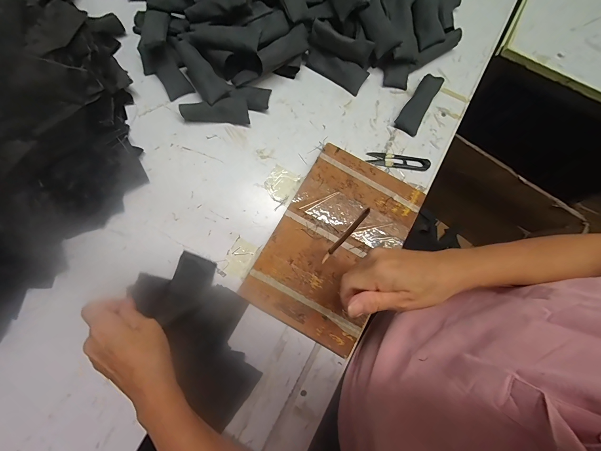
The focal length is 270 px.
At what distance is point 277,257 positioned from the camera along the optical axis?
0.401m

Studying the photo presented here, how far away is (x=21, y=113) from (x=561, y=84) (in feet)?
2.860

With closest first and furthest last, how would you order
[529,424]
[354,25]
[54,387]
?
1. [529,424]
2. [54,387]
3. [354,25]

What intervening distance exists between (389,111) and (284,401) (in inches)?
18.70

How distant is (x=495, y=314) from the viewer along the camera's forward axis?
27.2 cm

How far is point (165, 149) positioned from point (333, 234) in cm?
30.2

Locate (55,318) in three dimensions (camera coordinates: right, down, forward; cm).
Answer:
(-34.6, 13.1, 38.7)

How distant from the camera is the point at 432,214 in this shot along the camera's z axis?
1.174m

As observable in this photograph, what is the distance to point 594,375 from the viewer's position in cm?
17.8

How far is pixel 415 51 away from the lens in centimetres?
46.2

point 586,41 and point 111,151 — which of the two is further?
point 586,41

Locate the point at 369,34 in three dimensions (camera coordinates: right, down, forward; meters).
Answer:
(0.111, -0.308, 0.442)

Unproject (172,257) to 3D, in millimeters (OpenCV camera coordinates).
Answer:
(-191, 47, 408)

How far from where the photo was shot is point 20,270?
0.382 meters

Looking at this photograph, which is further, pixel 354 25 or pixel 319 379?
pixel 354 25

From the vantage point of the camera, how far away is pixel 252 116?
1.489ft

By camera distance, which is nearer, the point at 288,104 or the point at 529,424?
the point at 529,424

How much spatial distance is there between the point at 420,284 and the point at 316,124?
32.0 cm

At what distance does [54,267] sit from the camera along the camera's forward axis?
0.398m

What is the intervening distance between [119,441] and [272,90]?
556 mm

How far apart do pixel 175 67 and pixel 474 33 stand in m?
0.531

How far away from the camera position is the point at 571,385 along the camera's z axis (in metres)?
0.180

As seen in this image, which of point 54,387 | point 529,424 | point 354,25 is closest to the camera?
point 529,424
